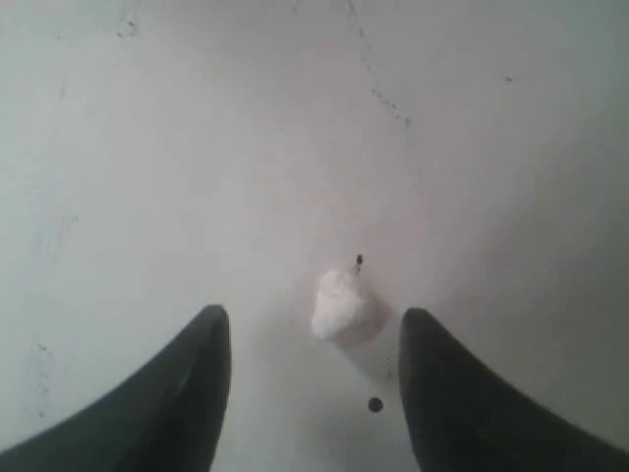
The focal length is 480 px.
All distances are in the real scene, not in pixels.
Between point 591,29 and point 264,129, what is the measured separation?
9.4cm

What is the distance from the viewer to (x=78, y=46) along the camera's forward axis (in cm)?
13.7

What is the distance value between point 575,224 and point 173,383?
114mm

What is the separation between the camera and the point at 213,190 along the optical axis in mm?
138

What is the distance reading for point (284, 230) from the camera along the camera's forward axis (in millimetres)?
138

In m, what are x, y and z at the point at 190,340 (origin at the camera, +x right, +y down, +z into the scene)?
(-0.025, 0.025, 0.097)

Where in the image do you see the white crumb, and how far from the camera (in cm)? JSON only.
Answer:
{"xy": [341, 308], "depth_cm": 13.7}

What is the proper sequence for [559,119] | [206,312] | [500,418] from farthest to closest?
[559,119] → [206,312] → [500,418]

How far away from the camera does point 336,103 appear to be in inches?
5.38

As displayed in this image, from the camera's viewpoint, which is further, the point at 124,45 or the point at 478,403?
the point at 124,45

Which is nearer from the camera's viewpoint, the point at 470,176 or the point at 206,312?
the point at 206,312

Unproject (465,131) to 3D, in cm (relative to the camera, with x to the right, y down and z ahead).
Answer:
(4.2, -2.3, 13.6)

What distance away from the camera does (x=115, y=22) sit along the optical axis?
0.14 m

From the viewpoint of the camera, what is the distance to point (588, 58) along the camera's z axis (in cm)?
13.4

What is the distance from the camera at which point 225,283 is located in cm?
14.0

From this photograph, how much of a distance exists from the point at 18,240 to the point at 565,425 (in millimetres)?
141

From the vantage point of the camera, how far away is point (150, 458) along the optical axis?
0.07 m

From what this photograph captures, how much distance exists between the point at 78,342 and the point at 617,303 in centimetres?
15.4
